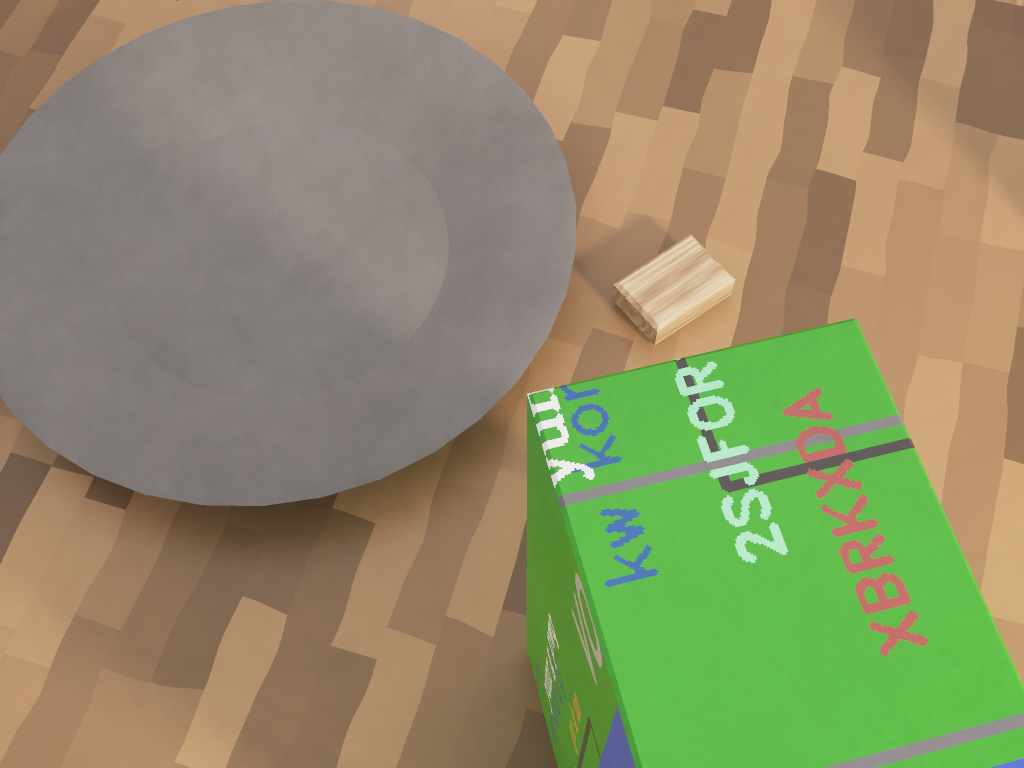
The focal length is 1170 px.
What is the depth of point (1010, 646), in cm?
34.2
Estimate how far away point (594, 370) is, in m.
0.387
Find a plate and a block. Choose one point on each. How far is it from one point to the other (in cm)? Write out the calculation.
Plate: pixel (276, 252), depth: about 40.5 cm
Block: pixel (672, 289), depth: about 38.7 cm
Offset across the image: about 13.6 cm
Depth offset = 40.5 - 38.7 = 1.8 cm
Total distance = sqrt(offset across the image^2 + depth offset^2) = sqrt(13.6^2 + 1.8^2) = 13.7 cm
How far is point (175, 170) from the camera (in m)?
0.422
